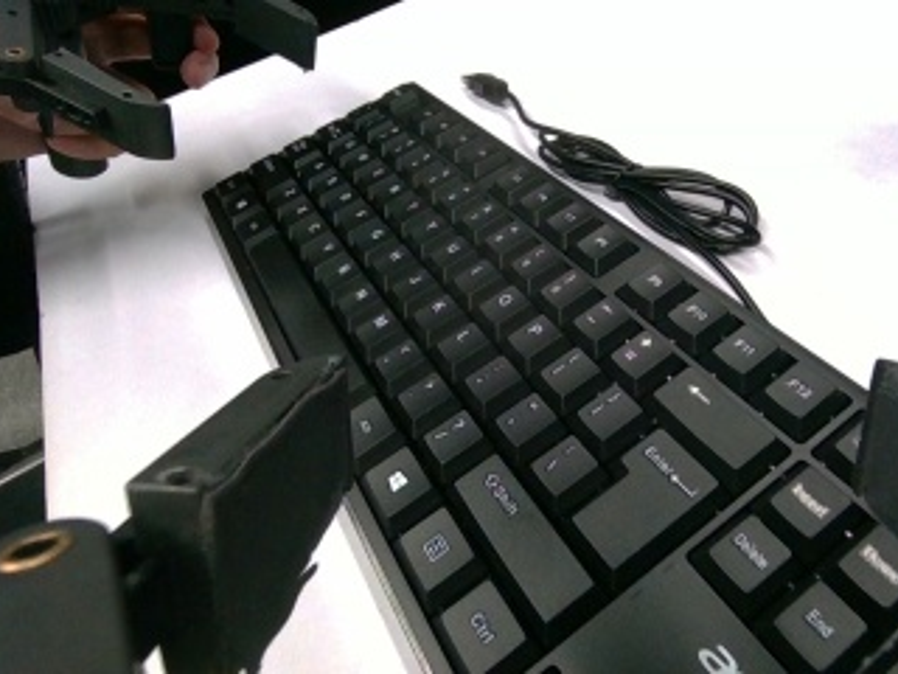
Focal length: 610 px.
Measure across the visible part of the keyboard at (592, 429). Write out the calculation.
Physical size ≈ 12.9 cm
Edges: (368, 538), (787, 335)
Size in pixels = √((787 − 368)² + (538 − 335)²) = 466 px
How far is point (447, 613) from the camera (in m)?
0.14
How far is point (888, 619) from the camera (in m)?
0.12
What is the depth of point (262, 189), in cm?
29.5
